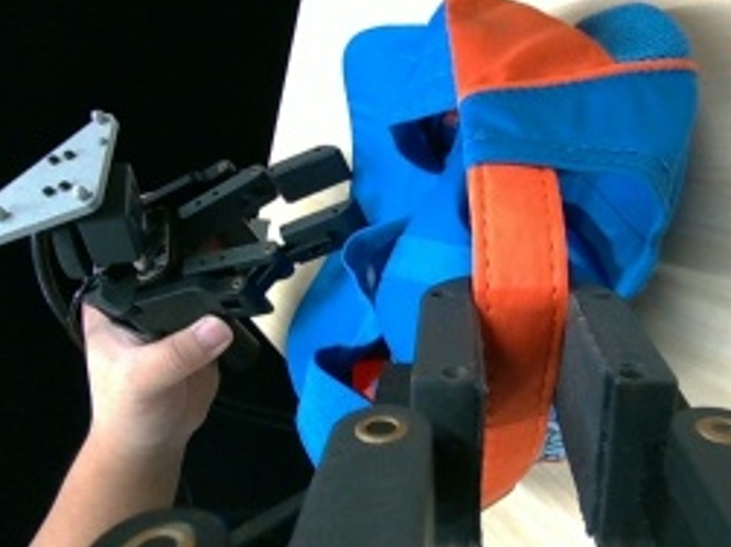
estimated depth of the spot at pixel x=74, y=24:
103.0 centimeters.
real distance the spot at pixel x=554, y=382 to the spot at pixel x=74, y=24:
110.3 centimeters.
shallower of the spot at pixel x=222, y=1 and the spot at pixel x=546, y=222:
The spot at pixel x=546, y=222.
the spot at pixel x=554, y=382 distance from viewpoint:
10.8 centimeters.
depth of the spot at pixel x=688, y=240:
15.7 centimeters.
the spot at pixel x=601, y=525 observed depth:
7.8 centimeters.
